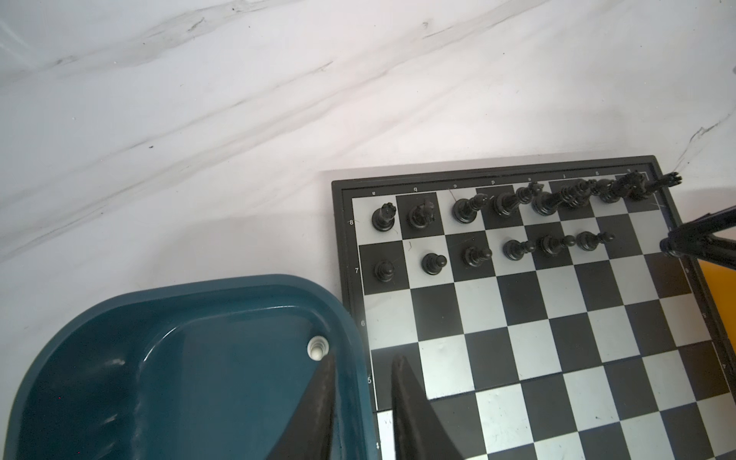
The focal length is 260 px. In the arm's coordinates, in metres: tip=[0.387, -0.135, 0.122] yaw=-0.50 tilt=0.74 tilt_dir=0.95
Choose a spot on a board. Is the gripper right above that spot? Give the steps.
Board: at (568, 355)
Spot straight below the gripper: (352, 349)
Offset right in the picture ≈ 0.170 m
Offset up in the picture ≈ -0.015 m
Picture right, in the arm's axes = (cos(yaw), sin(yaw)) = (cos(-0.50), sin(-0.50)) = (0.878, -0.479)
Picture up, in the arm's axes = (-sin(yaw), cos(yaw)) = (0.479, 0.878)
Move = offset right · picture right + offset up · picture up = 0.170 · (0.878, -0.479) + (-0.015) · (0.479, 0.878) = (0.142, -0.095) m
Target = tip + move = (0.387, -0.135) + (0.142, -0.095) = (0.529, -0.230) m
Length of the move = √(0.142² + (-0.095)²) = 0.171 m
Lined up (within 0.02 m)? 0.171 ≥ 0.02, so no
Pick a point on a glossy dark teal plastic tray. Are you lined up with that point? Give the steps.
Glossy dark teal plastic tray: at (177, 371)
Spot straight below the gripper: (352, 349)
Offset right in the picture ≈ -0.118 m
Offset up in the picture ≈ -0.019 m
Picture right, in the arm's axes = (cos(yaw), sin(yaw)) = (cos(-0.50), sin(-0.50)) = (0.878, -0.479)
Picture up, in the arm's axes = (-sin(yaw), cos(yaw)) = (0.479, 0.878)
Move = offset right · picture right + offset up · picture up = -0.118 · (0.878, -0.479) + (-0.019) · (0.479, 0.878) = (-0.113, 0.040) m
Target = tip + move = (0.387, -0.135) + (-0.113, 0.040) = (0.274, -0.095) m
Length of the move = √((-0.113)² + 0.040²) = 0.120 m
Lined up (within 0.02 m)? 0.120 ≥ 0.02, so no
